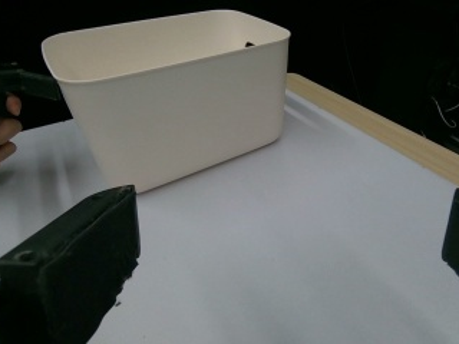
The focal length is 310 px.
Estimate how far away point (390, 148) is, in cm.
42.8
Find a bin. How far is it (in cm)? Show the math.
Position in the image: (187, 93)
Endpoints: (74, 117), (285, 83)
Apparent size = √((285 − 74)² + (117 − 83)²) = 214 px
Real size ≈ 23.7 cm
Distance = focal length × real size ÷ apparent size = 310 × 23.7 ÷ 214 = 34.3 cm
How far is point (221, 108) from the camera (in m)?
0.356
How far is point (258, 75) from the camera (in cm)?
36.1
